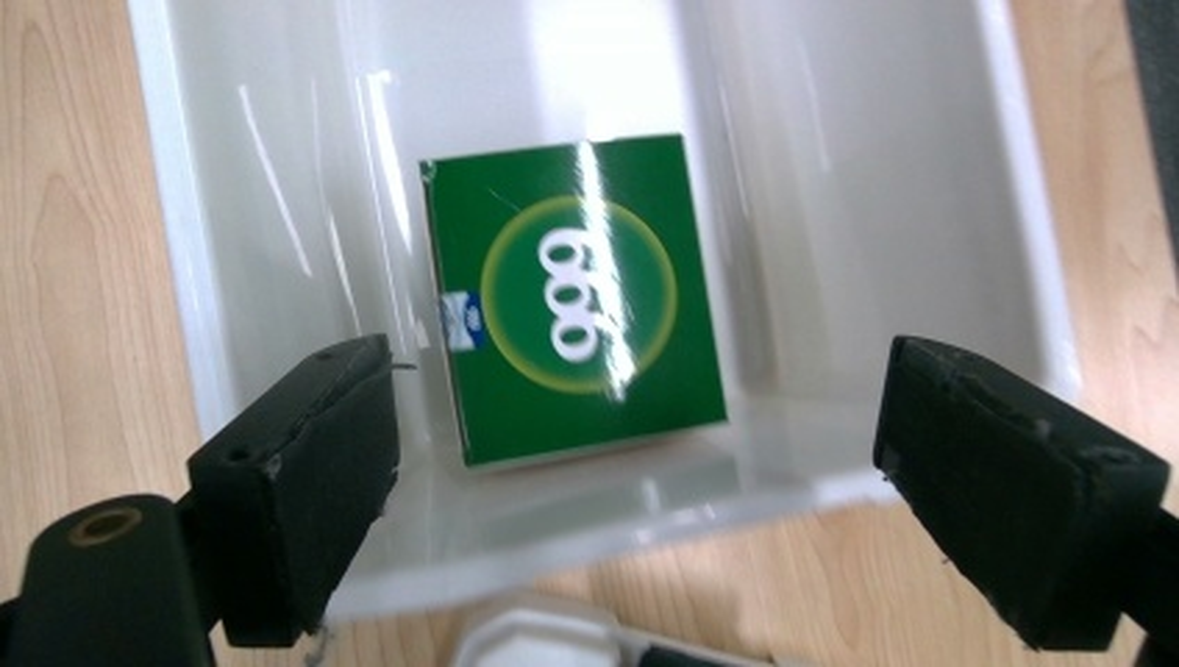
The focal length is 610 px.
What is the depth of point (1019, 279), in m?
0.272
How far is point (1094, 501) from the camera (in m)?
0.060
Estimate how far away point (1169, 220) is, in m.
0.299
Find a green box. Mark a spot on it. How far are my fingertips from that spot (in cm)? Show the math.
Where the fingertips would meet: pixel (636, 368), depth ≈ 11.2 cm
Green box: pixel (563, 220), depth ≈ 17.1 cm
Forward = object depth - fingertip depth = 17.1 - 11.2 = 5.9 cm
Right of the fingertips ≈ -1.6 cm
Down from the fingertips ≈ -3.8 cm
Straight-line distance = √(forward² + right² + down²) = √(5.9² + (-1.6)² + (-3.8)²) = 7.2 cm
